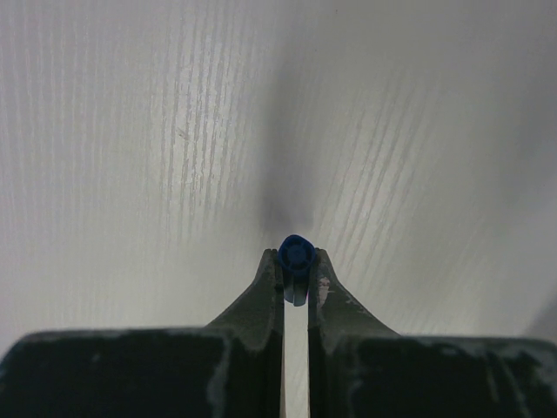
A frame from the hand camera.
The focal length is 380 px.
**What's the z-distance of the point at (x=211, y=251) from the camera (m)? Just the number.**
0.168

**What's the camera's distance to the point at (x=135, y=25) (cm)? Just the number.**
12.9

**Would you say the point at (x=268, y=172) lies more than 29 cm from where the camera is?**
no

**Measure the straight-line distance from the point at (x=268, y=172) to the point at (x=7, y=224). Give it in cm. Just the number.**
11.2

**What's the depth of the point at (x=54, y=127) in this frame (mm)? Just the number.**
145

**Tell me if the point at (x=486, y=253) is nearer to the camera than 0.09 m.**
no

